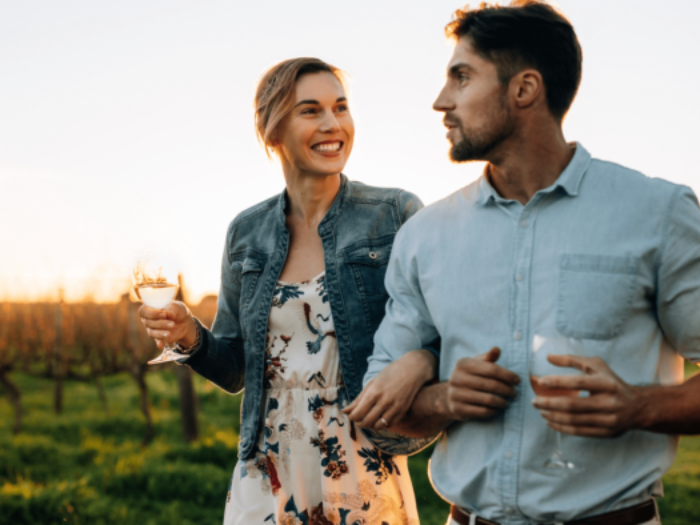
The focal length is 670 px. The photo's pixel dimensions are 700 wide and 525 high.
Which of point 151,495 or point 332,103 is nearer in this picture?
point 332,103

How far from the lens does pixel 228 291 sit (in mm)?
2514

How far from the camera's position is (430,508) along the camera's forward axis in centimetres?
627

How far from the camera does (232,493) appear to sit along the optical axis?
227 centimetres

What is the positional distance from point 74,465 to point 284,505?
6.60m

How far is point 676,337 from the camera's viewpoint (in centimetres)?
145

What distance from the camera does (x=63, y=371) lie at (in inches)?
424

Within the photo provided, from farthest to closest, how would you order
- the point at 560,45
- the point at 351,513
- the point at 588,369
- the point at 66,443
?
1. the point at 66,443
2. the point at 351,513
3. the point at 560,45
4. the point at 588,369

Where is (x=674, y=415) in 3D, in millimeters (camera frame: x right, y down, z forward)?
(620, 293, 1331)

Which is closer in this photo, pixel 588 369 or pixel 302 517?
pixel 588 369

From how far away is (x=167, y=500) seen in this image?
6250mm

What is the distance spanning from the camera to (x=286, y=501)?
7.12ft

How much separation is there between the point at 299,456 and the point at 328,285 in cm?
56

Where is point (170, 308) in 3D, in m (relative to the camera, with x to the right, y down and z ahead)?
(-0.56, 0.14, 2.08)

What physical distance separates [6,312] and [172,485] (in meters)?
8.63

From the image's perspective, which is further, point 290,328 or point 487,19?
point 290,328

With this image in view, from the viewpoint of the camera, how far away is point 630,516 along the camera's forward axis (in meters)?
1.41

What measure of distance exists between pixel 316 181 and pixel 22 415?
32.5 ft

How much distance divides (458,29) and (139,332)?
10.4 m

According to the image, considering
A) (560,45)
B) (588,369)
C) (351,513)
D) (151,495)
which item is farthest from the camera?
(151,495)

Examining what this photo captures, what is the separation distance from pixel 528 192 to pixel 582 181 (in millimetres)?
118

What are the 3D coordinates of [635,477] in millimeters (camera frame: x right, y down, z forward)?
(582, 440, 1414)

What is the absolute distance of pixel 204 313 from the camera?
17.3 metres
